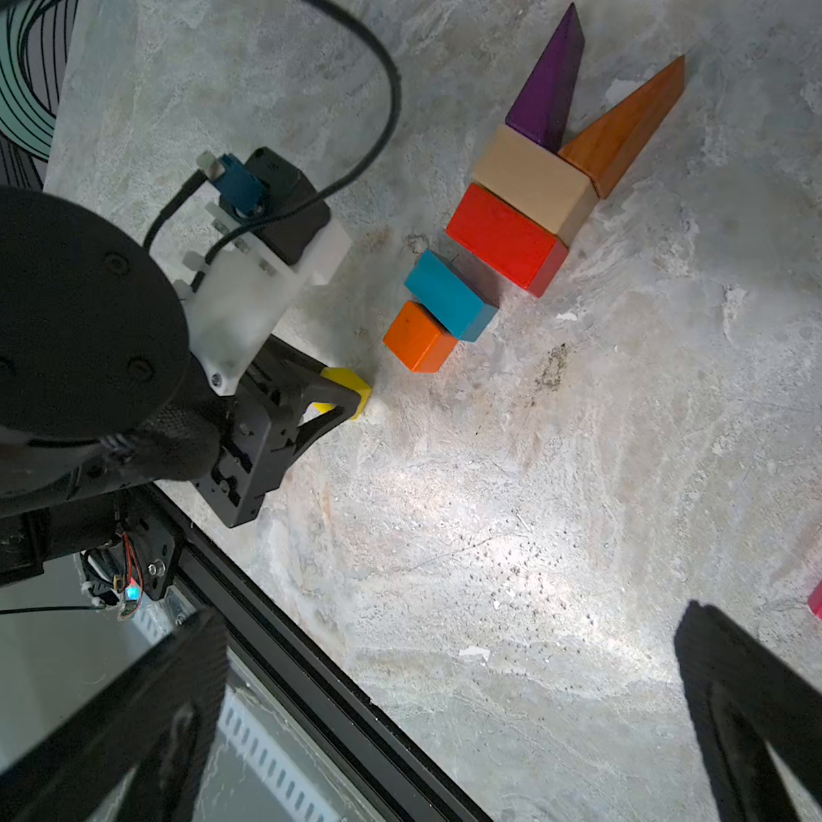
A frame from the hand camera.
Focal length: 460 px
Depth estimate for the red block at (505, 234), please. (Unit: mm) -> 247 millimeters, roughly.
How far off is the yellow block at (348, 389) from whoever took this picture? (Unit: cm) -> That's 29.4 centimeters.
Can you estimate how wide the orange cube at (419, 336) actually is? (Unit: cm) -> About 3.8 centimeters, judging by the image.
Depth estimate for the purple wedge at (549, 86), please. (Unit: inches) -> It's about 9.5 inches away.
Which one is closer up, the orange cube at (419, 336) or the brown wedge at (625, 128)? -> The brown wedge sits closer.
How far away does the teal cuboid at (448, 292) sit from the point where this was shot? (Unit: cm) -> Roughly 26.4 centimeters from the viewpoint.
